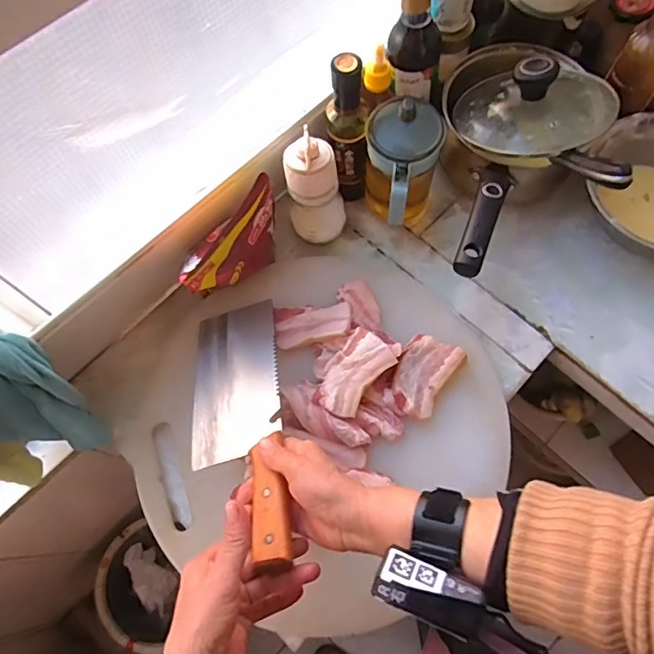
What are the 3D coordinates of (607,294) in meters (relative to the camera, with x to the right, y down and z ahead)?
(0.356, -0.041, 0.664)

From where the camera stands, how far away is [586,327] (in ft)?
2.153

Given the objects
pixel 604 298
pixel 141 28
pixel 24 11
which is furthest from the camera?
pixel 604 298

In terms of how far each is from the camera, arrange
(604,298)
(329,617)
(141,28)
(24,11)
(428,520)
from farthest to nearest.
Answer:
1. (604,298)
2. (329,617)
3. (141,28)
4. (24,11)
5. (428,520)

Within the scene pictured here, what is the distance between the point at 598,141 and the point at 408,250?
0.282 metres

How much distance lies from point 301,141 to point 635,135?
48.0 centimetres

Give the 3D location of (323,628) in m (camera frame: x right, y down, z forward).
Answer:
(-0.003, 0.315, 0.548)

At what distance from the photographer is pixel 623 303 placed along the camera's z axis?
0.662 meters

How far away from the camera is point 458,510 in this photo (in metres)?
0.375

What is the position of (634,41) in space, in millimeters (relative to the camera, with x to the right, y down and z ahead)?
(368, -341, 628)

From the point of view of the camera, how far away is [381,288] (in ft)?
2.261

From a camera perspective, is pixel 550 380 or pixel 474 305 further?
pixel 550 380

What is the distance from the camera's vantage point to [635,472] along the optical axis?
87.7 centimetres

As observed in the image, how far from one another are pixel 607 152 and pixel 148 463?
2.275ft

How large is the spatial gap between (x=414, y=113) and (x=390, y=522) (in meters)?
0.449

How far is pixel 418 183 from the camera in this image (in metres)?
0.665

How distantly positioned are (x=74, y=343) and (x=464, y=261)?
19.60 inches

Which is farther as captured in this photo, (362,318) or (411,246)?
(411,246)

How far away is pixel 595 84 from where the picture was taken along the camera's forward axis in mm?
663

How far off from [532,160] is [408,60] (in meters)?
0.195

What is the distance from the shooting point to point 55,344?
66.8cm

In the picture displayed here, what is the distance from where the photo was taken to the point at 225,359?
58.6 cm

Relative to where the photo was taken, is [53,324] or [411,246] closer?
[53,324]
